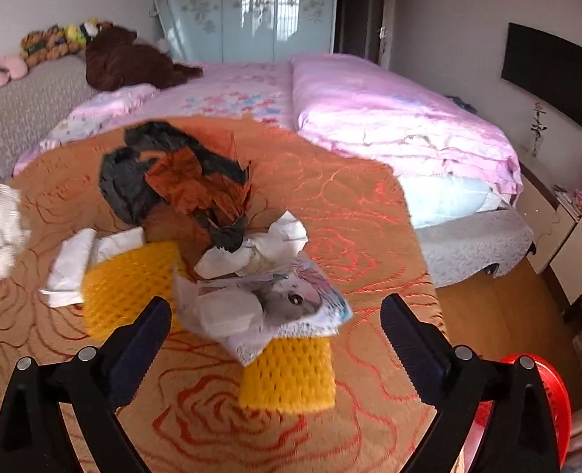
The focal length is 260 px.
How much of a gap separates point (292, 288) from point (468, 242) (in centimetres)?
83.6

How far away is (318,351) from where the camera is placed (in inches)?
5.13

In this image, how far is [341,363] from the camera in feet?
0.466

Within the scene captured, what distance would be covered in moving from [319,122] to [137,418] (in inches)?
25.10

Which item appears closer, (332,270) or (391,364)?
(391,364)

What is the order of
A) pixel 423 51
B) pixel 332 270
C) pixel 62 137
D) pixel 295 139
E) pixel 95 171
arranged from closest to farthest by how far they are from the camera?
pixel 332 270 → pixel 95 171 → pixel 295 139 → pixel 62 137 → pixel 423 51

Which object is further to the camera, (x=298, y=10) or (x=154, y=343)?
(x=298, y=10)

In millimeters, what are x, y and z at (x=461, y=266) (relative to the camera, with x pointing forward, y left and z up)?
(788, -605, -109)

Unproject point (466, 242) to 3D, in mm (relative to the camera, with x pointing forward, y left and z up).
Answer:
(717, -573, -25)

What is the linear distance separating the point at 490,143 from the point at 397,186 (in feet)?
2.163

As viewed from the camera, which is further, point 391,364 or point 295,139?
point 295,139

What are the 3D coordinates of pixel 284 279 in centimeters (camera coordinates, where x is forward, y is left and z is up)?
(12.2, 0.3, -2.0)

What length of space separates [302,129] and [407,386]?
1.951 feet

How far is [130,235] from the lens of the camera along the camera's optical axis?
18.2 centimetres

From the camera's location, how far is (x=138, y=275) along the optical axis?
141 mm

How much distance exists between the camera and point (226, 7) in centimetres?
233.9

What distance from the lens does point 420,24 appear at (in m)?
2.200

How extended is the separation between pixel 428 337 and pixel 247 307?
0.239 feet

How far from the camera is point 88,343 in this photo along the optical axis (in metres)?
0.125

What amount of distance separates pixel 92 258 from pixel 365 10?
4.106 metres

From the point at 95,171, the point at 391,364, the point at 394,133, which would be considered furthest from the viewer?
the point at 394,133

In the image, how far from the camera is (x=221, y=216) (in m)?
0.143

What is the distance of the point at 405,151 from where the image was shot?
0.633m
